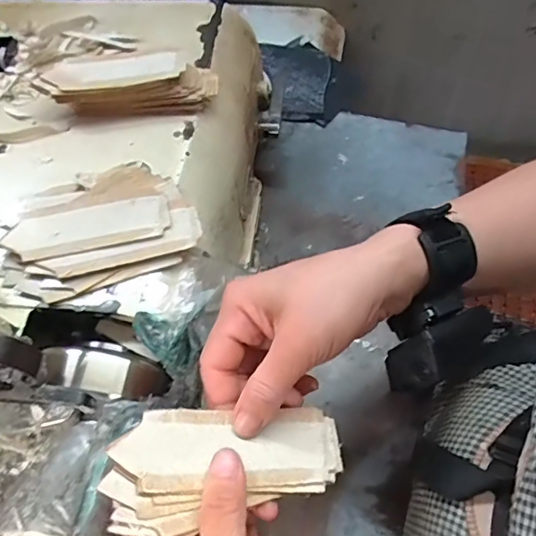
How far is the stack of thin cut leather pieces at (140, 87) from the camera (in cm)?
39.6
